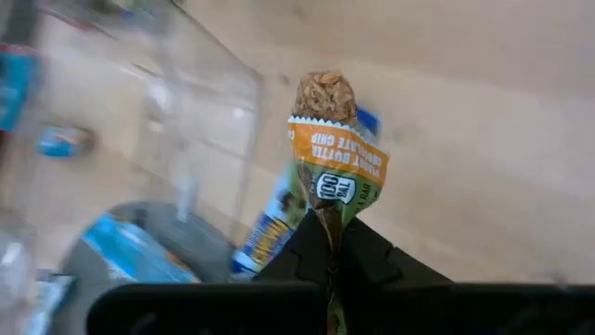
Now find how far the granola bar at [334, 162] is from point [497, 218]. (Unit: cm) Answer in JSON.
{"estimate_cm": 11.3}
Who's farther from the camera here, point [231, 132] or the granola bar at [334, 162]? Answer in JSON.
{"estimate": "point [231, 132]"}
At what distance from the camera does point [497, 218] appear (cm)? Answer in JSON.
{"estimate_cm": 14.8}
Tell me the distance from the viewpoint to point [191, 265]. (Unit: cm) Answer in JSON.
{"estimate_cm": 24.5}
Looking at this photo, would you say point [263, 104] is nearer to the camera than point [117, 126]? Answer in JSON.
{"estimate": true}
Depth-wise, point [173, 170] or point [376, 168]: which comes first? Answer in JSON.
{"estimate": "point [376, 168]"}
